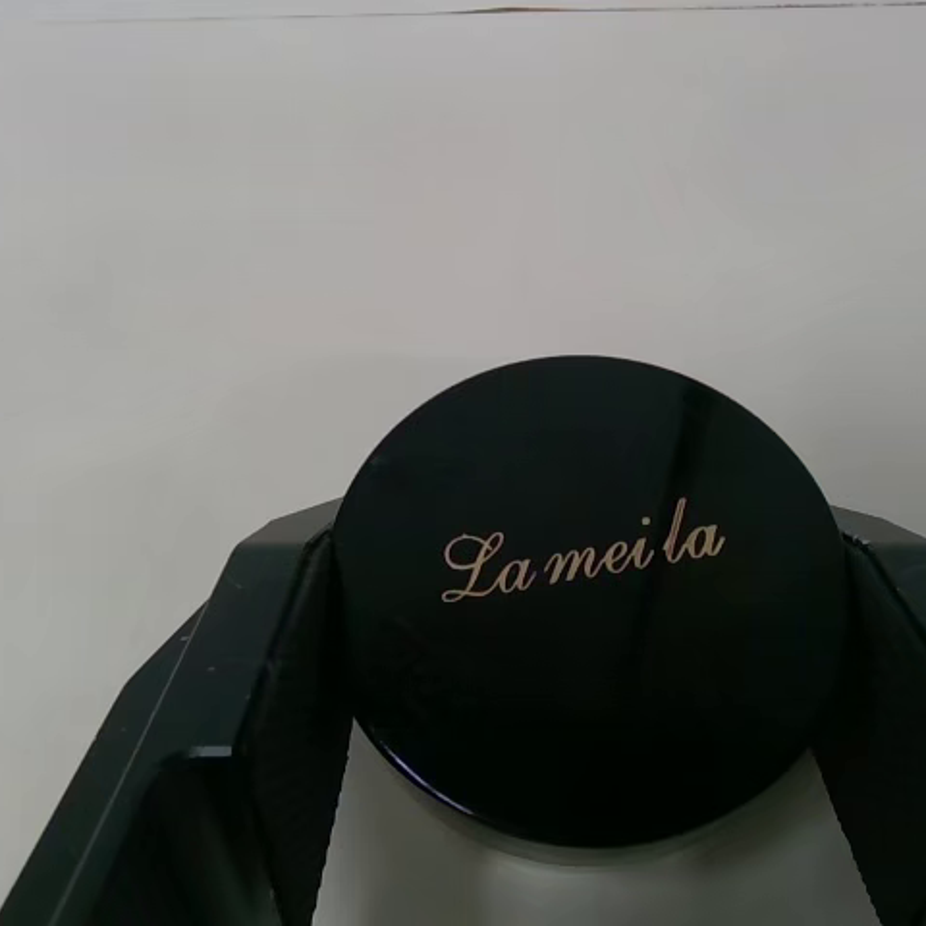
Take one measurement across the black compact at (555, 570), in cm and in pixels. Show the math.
Physical span: about 5.0 cm
Edge pixels: (555, 357), (555, 845)
Span in the image = 845 - 357 = 488 px
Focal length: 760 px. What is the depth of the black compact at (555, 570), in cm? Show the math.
Distance from the camera = focal length * physical span / span in the image = 760 * 5.0 / 488 = 7.8 cm
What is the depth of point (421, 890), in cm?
8.4
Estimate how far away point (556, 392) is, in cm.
8.5
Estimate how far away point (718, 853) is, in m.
0.08
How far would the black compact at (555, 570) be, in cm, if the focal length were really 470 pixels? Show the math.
Distance from the camera = focal length * physical span / span in the image = 470 * 5.0 / 488 = 4.8 cm
